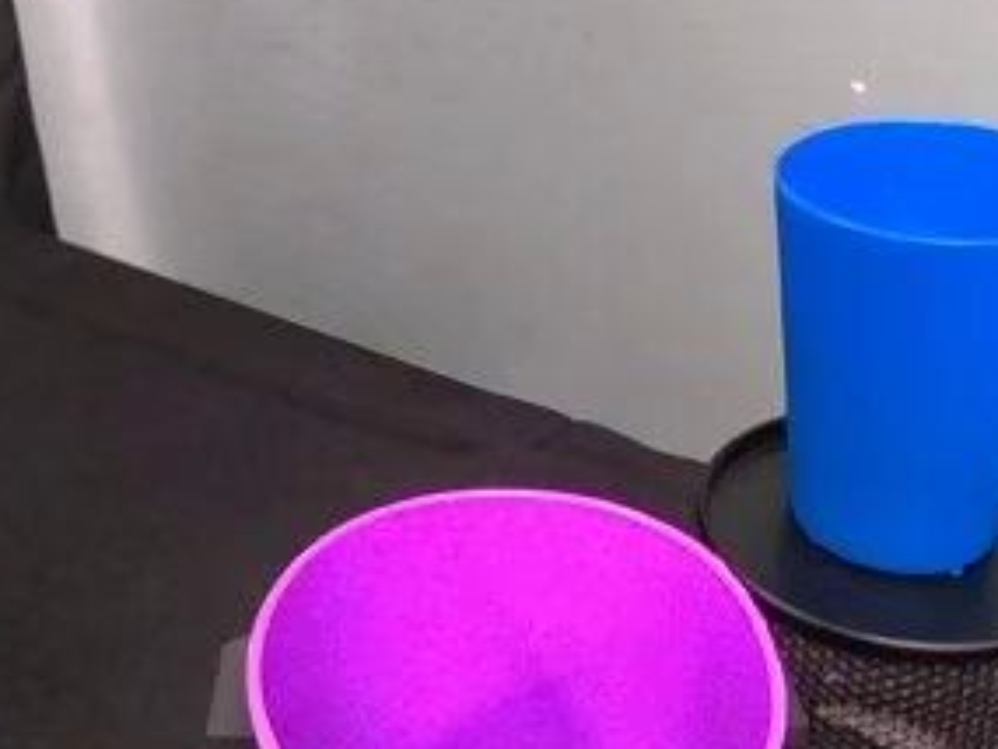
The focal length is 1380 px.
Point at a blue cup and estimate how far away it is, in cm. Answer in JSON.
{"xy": [936, 243], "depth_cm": 24.6}
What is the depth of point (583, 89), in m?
0.806
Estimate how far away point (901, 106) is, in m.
0.696
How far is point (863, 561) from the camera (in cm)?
28.9
